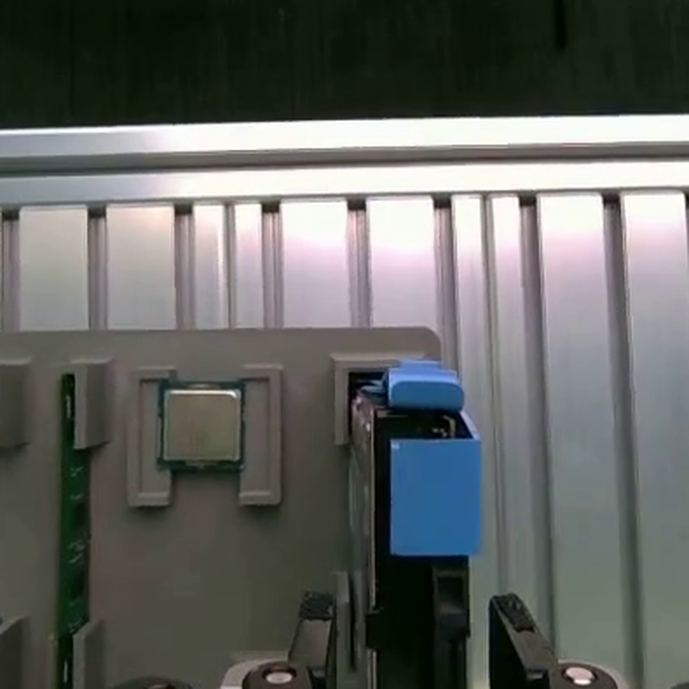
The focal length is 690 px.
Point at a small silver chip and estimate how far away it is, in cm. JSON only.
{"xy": [203, 422], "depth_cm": 28.9}
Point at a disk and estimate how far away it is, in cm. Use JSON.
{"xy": [422, 489], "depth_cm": 15.3}
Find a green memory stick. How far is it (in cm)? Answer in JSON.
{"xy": [74, 510], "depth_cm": 28.3}
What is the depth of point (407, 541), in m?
0.15
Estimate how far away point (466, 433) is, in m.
0.16
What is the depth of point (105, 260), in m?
0.31
